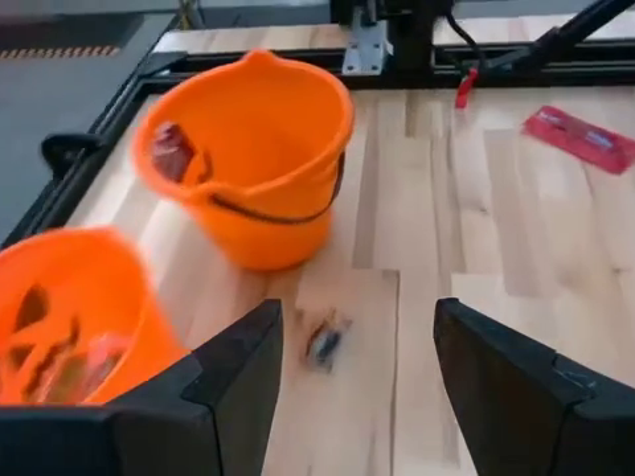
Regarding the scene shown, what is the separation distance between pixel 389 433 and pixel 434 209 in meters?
0.217

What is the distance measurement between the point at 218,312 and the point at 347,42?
0.461m

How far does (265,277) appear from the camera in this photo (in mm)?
393

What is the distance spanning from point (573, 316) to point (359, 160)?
0.853ft

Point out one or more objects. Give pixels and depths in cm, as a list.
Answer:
- tiny dark candy [324,340]: 34.1 cm
- red packet [169,150]: 35.8 cm

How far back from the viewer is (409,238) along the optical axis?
40.4cm

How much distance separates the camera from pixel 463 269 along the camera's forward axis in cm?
37.6

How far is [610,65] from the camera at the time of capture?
0.516 m

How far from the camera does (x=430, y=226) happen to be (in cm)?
41.1

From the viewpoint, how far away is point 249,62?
0.370 meters

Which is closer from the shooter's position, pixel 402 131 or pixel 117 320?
pixel 117 320

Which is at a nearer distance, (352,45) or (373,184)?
(373,184)

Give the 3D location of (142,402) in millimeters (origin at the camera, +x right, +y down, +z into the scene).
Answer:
(-24, 23, 58)

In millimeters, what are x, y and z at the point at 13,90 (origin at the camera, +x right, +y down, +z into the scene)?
(-1782, -865, 2515)

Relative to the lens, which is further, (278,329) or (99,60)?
(99,60)

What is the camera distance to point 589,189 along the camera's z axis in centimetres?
41.7

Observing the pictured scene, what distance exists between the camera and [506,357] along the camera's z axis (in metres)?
0.072

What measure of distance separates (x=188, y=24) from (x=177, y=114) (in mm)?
2803
